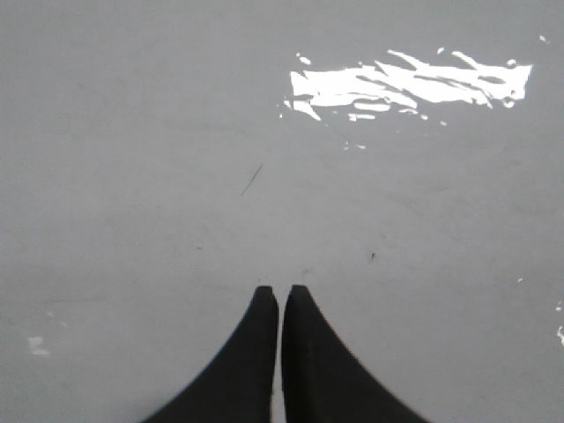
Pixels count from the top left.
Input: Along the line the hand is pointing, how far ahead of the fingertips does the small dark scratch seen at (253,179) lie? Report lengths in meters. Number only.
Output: 0.096
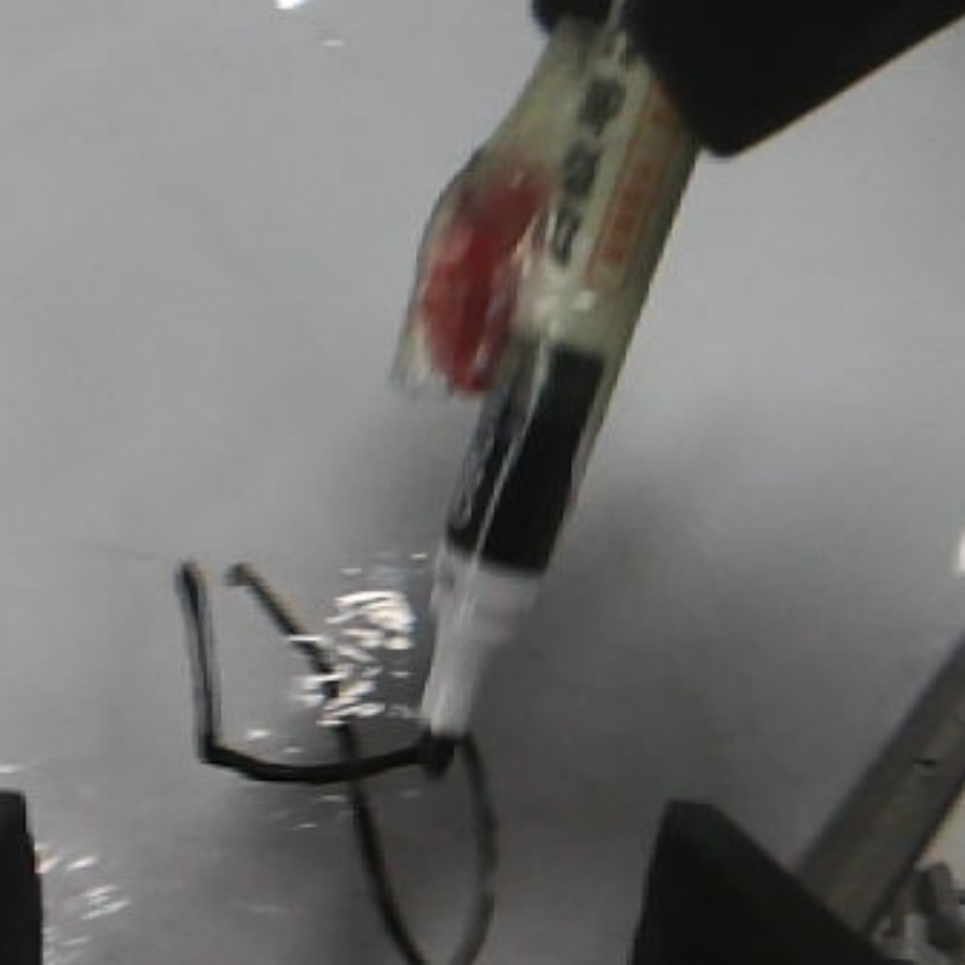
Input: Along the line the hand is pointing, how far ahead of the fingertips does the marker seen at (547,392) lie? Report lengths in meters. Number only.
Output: 0.061
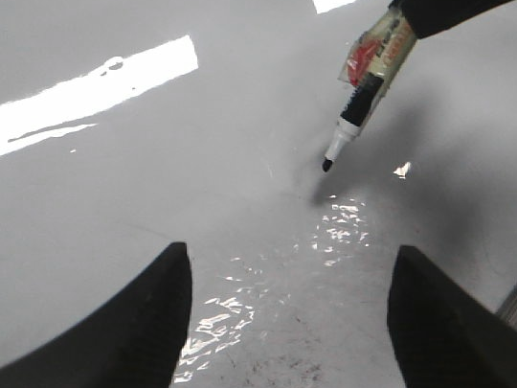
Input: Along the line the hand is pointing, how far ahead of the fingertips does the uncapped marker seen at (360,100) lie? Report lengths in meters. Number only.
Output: 0.137
